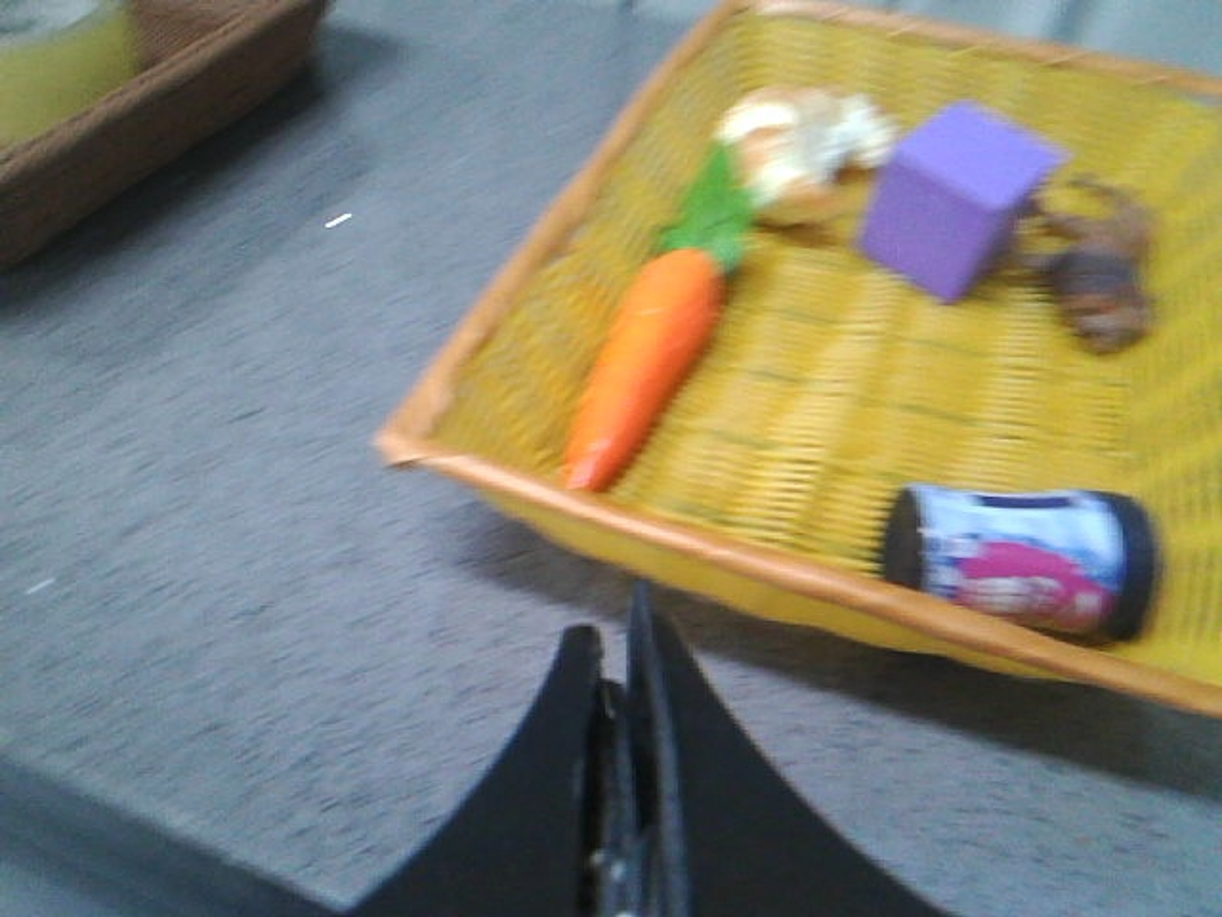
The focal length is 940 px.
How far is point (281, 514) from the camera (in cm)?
36.0
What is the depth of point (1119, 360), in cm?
43.6
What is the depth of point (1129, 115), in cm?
50.2
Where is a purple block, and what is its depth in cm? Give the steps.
Pixel: (957, 182)
Edges: (894, 154), (1010, 234)
Apparent span = √((1010 − 894)² + (234 − 154)²) = 141 px
Physical span ≈ 6.5 cm
Depth = focal length × physical span / apparent span = 940 × 6.5 / 141 = 43.3 cm
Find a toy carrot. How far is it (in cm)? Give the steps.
Pixel: (669, 316)
Edges: (622, 302), (703, 349)
Apparent span = √((703 − 622)² + (349 − 302)²) = 94 px
Physical span ≈ 4.0 cm
Depth = focal length × physical span / apparent span = 940 × 4.0 / 94 = 40.0 cm
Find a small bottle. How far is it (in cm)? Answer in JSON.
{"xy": [1062, 562], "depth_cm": 29.6}
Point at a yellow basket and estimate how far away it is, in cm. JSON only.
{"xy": [842, 390], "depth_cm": 41.3}
